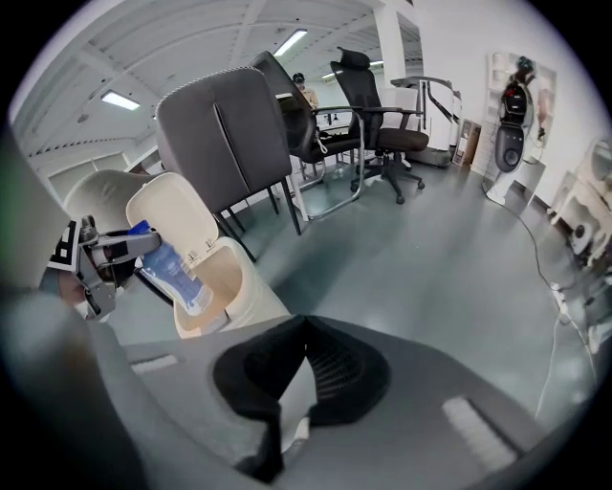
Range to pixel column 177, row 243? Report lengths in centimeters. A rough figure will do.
Approximately 32 centimeters.
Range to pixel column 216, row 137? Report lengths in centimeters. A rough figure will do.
Approximately 32 centimeters.
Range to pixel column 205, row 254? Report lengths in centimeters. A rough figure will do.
Approximately 38 centimeters.
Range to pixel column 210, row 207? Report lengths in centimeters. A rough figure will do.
Approximately 47 centimeters.
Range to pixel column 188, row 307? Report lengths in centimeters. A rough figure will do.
Approximately 21 centimeters.
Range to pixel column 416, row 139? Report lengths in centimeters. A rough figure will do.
Approximately 70 centimeters.
